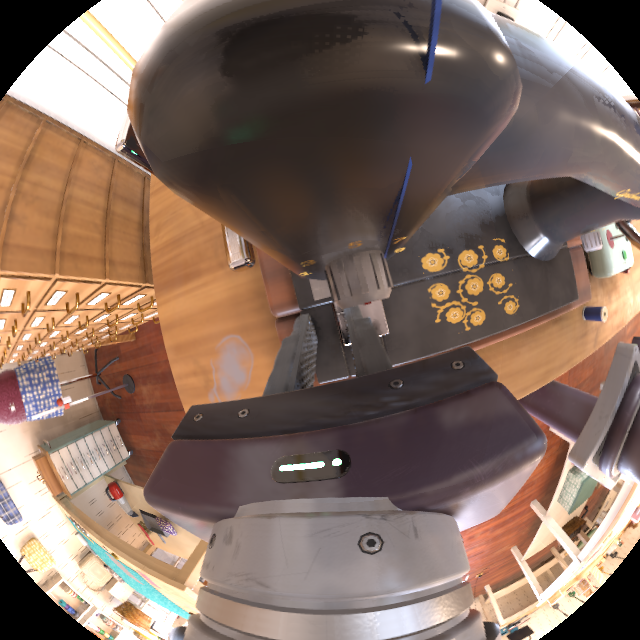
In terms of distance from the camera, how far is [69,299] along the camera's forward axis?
0.845 feet

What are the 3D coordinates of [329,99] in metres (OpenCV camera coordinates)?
(0.001, -0.018, 0.013)

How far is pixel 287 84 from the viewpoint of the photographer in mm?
11

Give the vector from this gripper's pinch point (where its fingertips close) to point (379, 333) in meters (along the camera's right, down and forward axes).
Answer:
(0.041, 0.009, 0.000)

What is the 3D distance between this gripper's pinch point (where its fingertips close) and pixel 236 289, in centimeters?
13.8

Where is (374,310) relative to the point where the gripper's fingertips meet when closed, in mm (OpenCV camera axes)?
(36, -10, -1)

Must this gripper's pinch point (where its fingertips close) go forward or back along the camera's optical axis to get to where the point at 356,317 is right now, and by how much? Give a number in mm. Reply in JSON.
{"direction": "back", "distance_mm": 39}

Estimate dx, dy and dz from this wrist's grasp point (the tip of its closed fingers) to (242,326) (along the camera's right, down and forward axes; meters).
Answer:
(-0.099, 0.006, 0.080)

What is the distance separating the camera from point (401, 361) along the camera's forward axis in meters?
0.19

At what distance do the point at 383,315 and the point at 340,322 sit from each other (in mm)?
36

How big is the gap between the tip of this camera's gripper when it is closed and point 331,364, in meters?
0.04

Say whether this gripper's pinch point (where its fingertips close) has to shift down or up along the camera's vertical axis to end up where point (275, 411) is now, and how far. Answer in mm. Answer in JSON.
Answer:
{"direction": "down", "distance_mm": 27}

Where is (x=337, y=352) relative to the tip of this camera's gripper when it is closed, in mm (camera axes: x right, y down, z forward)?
(7, 25, 6)

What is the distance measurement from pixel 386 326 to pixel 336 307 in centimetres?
4.4

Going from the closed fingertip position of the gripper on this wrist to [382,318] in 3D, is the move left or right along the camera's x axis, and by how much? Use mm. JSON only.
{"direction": "right", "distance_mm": 43}

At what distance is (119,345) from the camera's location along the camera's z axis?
127.7 cm

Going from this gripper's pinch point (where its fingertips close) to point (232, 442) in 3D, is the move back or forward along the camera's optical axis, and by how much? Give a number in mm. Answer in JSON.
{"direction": "back", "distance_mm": 127}

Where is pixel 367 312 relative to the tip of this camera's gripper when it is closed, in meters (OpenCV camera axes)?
(0.031, -0.008, 0.000)

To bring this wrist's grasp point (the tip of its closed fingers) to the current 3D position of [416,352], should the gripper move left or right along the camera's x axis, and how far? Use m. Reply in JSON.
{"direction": "right", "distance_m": 0.074}
